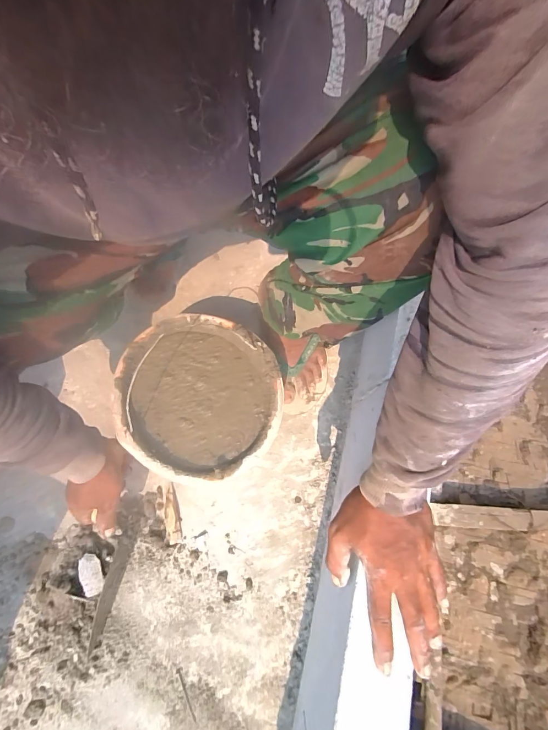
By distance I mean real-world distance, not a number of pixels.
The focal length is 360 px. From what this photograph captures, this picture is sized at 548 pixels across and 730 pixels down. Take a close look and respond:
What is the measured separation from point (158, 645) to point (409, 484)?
50.2cm

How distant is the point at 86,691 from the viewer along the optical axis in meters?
0.539

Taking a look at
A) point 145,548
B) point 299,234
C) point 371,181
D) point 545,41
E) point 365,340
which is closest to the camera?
point 545,41

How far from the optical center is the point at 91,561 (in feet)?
1.811

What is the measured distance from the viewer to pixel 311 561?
1.996 feet

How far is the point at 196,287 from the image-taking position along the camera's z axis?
0.778 metres

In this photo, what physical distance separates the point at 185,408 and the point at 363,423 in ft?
0.897

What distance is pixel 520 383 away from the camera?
0.275 metres

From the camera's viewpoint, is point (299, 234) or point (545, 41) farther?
point (299, 234)

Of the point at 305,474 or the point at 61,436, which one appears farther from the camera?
the point at 305,474

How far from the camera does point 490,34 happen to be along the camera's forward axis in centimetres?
16.8

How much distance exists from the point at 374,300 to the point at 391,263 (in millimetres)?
128

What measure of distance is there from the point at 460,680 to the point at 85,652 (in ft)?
3.442

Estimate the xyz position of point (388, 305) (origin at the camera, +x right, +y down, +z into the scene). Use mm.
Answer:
(153, -80, 476)

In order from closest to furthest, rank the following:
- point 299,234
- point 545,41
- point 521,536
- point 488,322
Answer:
point 545,41, point 488,322, point 299,234, point 521,536

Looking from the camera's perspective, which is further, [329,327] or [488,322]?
[329,327]

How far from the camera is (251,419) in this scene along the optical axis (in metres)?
0.542

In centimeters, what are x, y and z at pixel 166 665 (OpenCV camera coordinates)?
(-16.7, 46.7, 55.4)

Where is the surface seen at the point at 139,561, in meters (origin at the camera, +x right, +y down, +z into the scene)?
(-0.228, 0.332, 0.604)

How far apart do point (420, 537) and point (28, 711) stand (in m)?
0.634

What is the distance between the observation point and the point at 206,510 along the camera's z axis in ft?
2.085

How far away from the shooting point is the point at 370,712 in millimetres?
364

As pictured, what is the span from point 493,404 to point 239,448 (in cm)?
34.1
